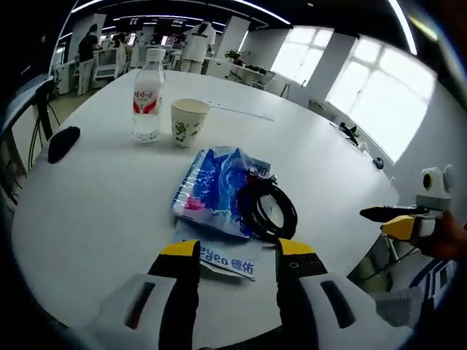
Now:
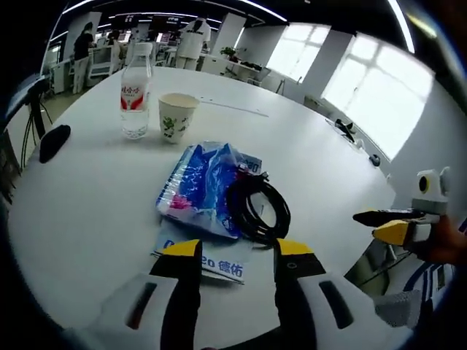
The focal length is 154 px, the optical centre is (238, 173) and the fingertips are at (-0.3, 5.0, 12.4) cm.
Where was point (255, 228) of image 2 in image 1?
[265, 228]
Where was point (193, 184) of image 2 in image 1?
[205, 187]
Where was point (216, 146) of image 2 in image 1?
[227, 151]
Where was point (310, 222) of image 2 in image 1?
[314, 224]
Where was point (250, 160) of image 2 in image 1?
[259, 164]
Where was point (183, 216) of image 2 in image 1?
[198, 217]
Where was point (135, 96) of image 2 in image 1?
[148, 101]
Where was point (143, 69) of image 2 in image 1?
[155, 74]
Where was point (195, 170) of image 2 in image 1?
[207, 174]
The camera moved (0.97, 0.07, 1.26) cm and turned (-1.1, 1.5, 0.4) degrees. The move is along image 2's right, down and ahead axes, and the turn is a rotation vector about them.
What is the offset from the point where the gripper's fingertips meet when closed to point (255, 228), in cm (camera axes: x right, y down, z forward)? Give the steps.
In image 1: (265, 228)
Lens distortion: small
Without the rotation = (265, 228) rotated by (1.1, -1.5, -0.4) degrees = (261, 224)
Shift in x = 261 - 255 = 6 px, too small to triangulate
Estimated depth: about 18.8 cm
Right of the camera: about 2.2 cm
Down from the camera: about 7.0 cm
From the fingertips = (right, down, depth) - fingertips = (2.2, 7.0, 18.8) - (-0.3, 5.0, 12.4) = (2.5, 2.0, 6.4) cm
Between the fingers? no
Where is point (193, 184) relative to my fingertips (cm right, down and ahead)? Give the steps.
In image 1: (205, 187)
Lens distortion: small
Without the rotation = (205, 187) rotated by (1.1, -1.5, -0.4) degrees = (201, 184)
Shift in x = 201 - 193 = 8 px, too small to triangulate
Estimated depth: about 19.8 cm
Right of the camera: about -6.0 cm
Down from the camera: about 1.5 cm
From the fingertips = (right, down, depth) - fingertips = (-6.0, 1.5, 19.8) - (-0.3, 5.0, 12.4) = (-5.7, -3.5, 7.4) cm
Between the fingers? no
